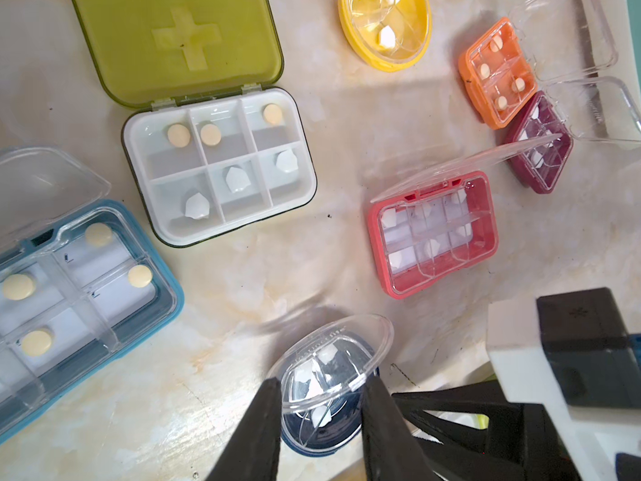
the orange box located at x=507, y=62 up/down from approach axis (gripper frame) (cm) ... 8.9 up
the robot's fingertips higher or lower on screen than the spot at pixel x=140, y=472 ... higher
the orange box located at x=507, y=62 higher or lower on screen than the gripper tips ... higher
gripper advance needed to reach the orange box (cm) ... 22.8
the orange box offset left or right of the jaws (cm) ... 16.2 right
